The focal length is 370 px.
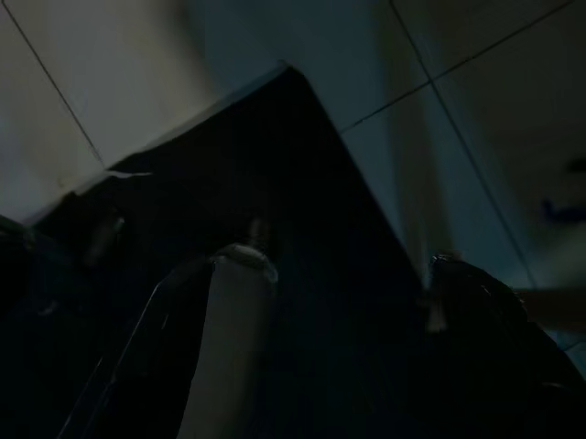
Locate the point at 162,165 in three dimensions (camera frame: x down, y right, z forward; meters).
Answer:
(-0.086, -0.226, 0.650)

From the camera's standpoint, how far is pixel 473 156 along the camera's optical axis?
696mm

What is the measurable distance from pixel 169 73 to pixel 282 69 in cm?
19.7

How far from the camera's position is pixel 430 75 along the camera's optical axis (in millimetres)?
686

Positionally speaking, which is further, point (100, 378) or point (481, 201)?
point (481, 201)

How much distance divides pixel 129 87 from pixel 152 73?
1.82 inches

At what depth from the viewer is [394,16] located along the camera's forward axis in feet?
2.227

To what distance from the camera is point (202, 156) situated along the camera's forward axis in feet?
2.143

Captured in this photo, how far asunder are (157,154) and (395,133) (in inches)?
16.72

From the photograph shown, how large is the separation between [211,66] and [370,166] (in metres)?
0.333

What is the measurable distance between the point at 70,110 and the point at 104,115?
0.059 metres

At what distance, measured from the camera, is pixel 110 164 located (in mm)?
647

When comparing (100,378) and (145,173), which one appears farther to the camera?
(145,173)

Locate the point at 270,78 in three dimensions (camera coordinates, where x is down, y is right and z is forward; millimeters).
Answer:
(-244, -39, 661)

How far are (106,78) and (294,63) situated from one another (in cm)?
32.7

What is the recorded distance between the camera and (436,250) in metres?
0.689

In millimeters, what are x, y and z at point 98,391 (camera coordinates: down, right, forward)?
(31, -34, 66)

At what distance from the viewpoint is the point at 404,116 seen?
68.1 centimetres

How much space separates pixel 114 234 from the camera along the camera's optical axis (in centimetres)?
64.1

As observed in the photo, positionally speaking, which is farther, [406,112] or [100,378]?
[406,112]

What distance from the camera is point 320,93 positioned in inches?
26.28
